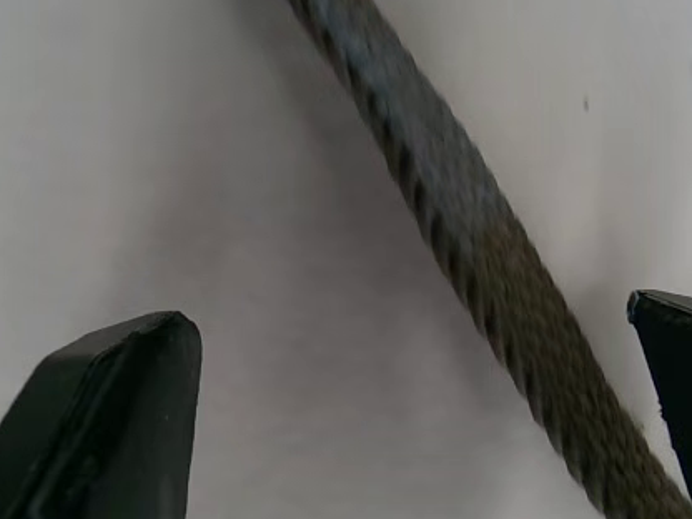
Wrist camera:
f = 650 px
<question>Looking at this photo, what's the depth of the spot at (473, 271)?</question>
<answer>86 millimeters</answer>
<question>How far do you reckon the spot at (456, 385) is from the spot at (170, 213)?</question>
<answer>56 millimeters</answer>
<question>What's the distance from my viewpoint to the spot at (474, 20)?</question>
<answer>109 millimeters</answer>
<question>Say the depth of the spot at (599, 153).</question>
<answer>111 millimeters</answer>
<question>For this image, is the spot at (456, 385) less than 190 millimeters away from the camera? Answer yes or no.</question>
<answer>yes</answer>
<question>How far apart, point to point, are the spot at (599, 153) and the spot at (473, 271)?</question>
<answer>41 millimeters</answer>
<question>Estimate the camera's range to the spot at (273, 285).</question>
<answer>108 millimeters</answer>
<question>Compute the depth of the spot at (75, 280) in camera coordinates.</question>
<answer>112 millimeters</answer>
